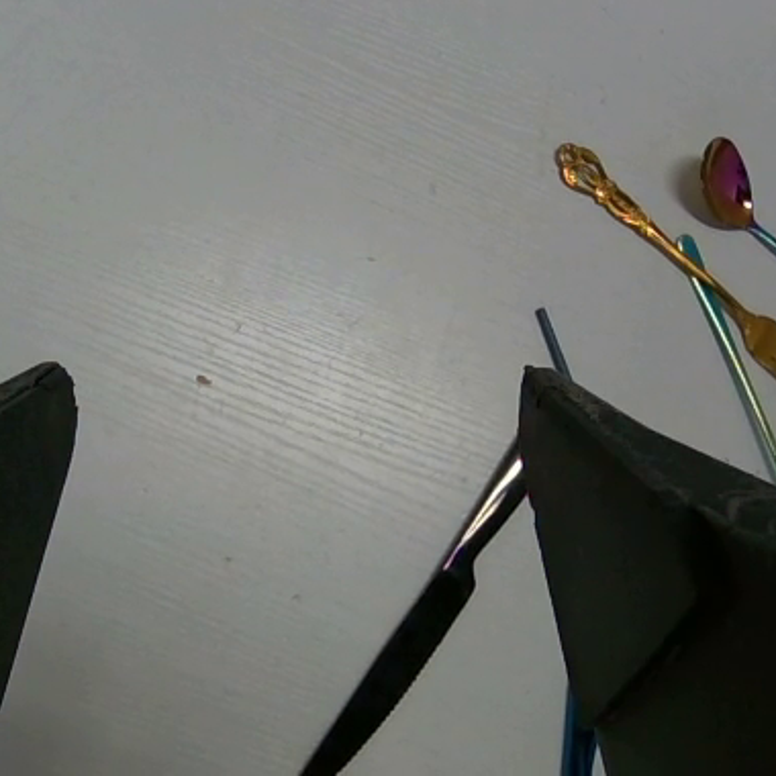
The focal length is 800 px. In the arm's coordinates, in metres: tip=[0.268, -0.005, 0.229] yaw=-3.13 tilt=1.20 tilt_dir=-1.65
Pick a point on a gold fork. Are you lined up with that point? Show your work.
Gold fork: at (770, 344)
Where the gripper would land if lowered vertically: (198, 478)
Error right in the image ~ 0.299 m
Error up in the image ~ 0.076 m
Image right, in the arm's axes = (cos(yaw), sin(yaw)) = (cos(-3.13), sin(-3.13)) = (-1.000, -0.012)
Image up, in the arm's axes = (-sin(yaw), cos(yaw)) = (0.012, -1.000)
Move = error right * image right + error up * image up = 0.299 * (-1.000, -0.012) + 0.076 * (0.012, -1.000) = (-0.298, -0.080) m
Goal = tip + move = (0.268, -0.005) + (-0.298, -0.080) = (-0.030, -0.085) m
Distance to move = sqrt((-0.298)**2 + (-0.080)**2) = 0.309 m
Lined up (within 0.02 m)? 0.309 >= 0.02, so no
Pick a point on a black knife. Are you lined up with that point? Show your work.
Black knife: at (399, 674)
Where the gripper would land if lowered vertically: (198, 478)
Error right in the image ~ 0.091 m
Error up in the image ~ -0.083 m
Image right, in the arm's axes = (cos(yaw), sin(yaw)) = (cos(-3.13), sin(-3.13)) = (-1.000, -0.012)
Image up, in the arm's axes = (-sin(yaw), cos(yaw)) = (0.012, -1.000)
Move = error right * image right + error up * image up = 0.091 * (-1.000, -0.012) + (-0.083) * (0.012, -1.000) = (-0.092, 0.082) m
Goal = tip + move = (0.268, -0.005) + (-0.092, 0.082) = (0.176, 0.077) m
Distance to move = sqrt((-0.092)**2 + 0.082**2) = 0.123 m
Lined up (within 0.02 m)? 0.123 >= 0.02, so no
